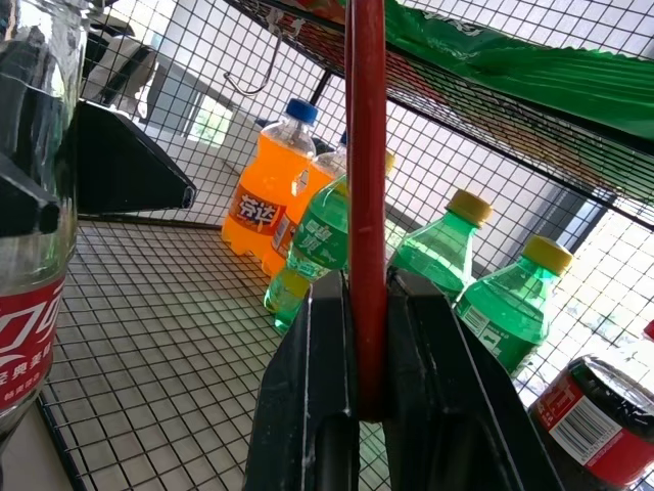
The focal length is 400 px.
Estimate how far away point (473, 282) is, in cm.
29.1
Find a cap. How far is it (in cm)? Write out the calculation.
Position in the image: (464, 204)
Endpoints: (453, 197), (488, 218)
Apparent size = sqrt((488 - 453)**2 + (218 - 197)**2) = 41 px
Actual size ~ 2.8 cm
Depth = focal length * actual size / apparent size = 400 * 2.8 / 41 = 27.3 cm
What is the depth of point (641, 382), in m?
0.22
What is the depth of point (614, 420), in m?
0.21
